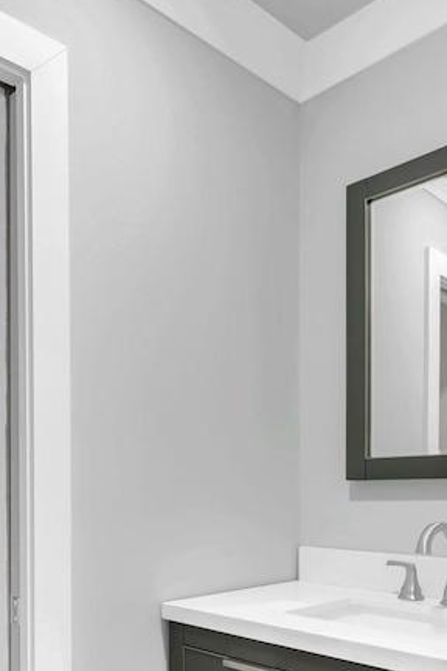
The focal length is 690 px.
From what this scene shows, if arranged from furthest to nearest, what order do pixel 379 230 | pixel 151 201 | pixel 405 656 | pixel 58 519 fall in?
pixel 379 230 > pixel 151 201 > pixel 58 519 > pixel 405 656

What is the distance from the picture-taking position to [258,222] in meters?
2.11

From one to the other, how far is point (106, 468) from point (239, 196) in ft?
2.92

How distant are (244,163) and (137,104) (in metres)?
0.41

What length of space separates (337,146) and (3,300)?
1.16m

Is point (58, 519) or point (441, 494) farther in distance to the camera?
point (441, 494)

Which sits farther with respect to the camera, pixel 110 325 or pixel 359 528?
pixel 359 528

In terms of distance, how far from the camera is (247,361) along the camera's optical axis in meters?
1.98

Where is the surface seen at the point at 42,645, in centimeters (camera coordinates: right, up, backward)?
(-37, -63, -130)

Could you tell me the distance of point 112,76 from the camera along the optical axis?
1731mm

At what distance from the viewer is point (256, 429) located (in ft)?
6.48

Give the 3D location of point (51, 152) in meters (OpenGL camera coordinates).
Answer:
(-0.36, 0.36, -1.54)

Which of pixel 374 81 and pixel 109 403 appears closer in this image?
pixel 109 403

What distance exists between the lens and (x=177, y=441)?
1719 millimetres

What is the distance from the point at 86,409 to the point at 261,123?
3.49 feet

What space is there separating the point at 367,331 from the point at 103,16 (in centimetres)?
101

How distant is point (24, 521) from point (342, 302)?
3.82 ft

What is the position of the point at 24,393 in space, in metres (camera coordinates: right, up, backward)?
(-0.41, -0.12, -1.41)

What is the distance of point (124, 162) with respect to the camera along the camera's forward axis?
1720 millimetres

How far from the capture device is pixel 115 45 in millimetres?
1759

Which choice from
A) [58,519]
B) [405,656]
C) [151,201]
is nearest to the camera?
[405,656]

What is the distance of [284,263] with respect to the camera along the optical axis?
7.18 feet

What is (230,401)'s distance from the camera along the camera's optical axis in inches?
74.6
